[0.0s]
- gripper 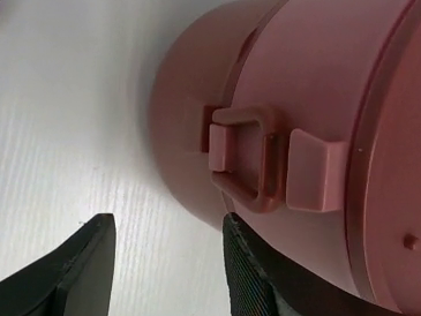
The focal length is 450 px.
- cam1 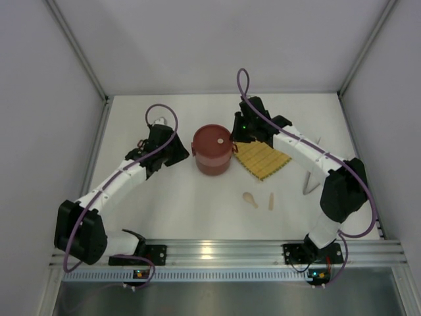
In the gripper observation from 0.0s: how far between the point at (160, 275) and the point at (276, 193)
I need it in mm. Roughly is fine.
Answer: roughly 167 millimetres
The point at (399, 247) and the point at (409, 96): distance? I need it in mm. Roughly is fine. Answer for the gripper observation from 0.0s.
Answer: roughly 53 millimetres
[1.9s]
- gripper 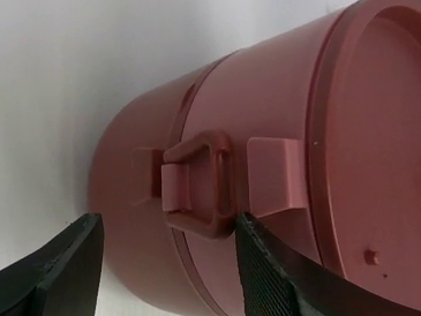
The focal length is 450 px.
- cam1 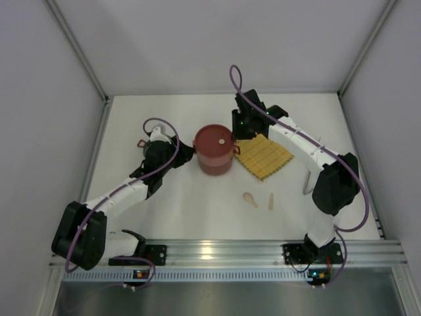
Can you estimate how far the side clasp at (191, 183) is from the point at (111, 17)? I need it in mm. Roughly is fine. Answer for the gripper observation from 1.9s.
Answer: roughly 170 millimetres
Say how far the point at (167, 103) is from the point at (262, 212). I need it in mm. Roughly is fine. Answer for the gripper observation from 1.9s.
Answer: roughly 92 millimetres
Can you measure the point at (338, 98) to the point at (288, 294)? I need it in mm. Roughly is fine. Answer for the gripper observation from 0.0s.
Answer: roughly 75 millimetres
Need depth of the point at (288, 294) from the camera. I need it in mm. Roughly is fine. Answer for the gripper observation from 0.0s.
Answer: roughly 83 millimetres
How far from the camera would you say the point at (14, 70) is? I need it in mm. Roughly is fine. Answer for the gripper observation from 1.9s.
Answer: roughly 241 millimetres
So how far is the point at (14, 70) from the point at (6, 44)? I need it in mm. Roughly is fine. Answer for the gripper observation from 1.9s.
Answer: roughly 15 millimetres
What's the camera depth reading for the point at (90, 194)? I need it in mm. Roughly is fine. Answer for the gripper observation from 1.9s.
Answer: roughly 253 millimetres
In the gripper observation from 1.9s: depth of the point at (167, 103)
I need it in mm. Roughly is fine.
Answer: roughly 212 millimetres
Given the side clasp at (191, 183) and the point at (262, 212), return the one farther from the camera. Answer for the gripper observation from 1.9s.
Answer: the side clasp at (191, 183)
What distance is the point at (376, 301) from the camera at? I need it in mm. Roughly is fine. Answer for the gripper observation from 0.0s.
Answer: roughly 152 millimetres
